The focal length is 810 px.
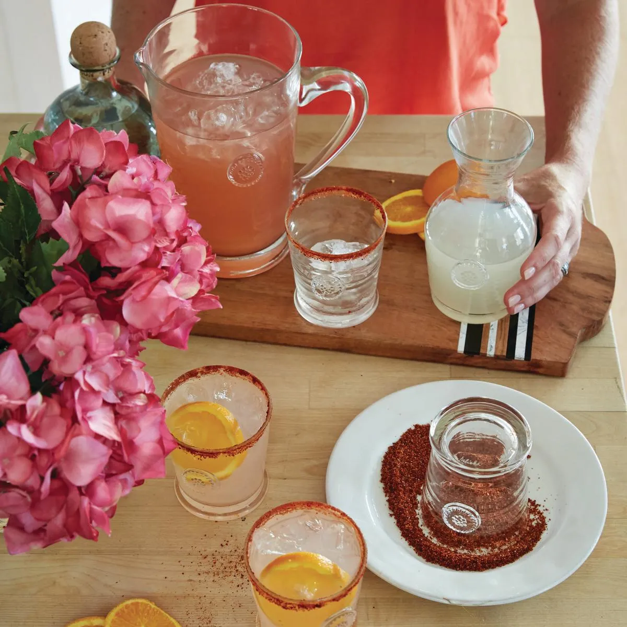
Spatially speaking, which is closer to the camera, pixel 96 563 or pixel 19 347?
pixel 19 347

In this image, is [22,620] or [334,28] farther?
[334,28]

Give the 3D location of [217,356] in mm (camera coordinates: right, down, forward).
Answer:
(-126, 56, 1059)

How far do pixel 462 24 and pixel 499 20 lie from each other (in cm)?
10

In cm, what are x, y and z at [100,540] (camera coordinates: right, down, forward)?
(-23, 24, 86)

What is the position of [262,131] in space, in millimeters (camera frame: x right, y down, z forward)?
(-63, -223, 996)

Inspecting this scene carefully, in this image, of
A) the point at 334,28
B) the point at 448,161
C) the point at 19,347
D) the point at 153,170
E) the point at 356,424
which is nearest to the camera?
the point at 19,347

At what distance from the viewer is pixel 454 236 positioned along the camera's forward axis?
1.02 m

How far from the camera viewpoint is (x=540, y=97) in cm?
279

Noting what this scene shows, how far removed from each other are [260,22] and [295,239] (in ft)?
0.93

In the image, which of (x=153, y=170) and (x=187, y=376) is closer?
(x=153, y=170)

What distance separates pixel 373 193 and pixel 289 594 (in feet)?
2.31

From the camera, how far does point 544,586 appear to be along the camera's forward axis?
0.78 meters

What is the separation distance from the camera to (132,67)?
139cm

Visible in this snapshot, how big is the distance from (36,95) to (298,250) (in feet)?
5.89

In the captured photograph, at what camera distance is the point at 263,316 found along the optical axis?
42.4 inches

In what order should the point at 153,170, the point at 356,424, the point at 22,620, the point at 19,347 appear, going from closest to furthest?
the point at 19,347 < the point at 153,170 < the point at 22,620 < the point at 356,424

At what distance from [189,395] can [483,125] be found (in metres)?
0.50

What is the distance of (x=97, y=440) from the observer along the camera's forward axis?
0.54 m

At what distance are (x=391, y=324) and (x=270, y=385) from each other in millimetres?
178

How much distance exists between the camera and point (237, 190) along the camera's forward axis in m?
1.04

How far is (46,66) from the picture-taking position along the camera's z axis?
2.40 meters

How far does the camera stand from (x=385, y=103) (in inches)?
61.7
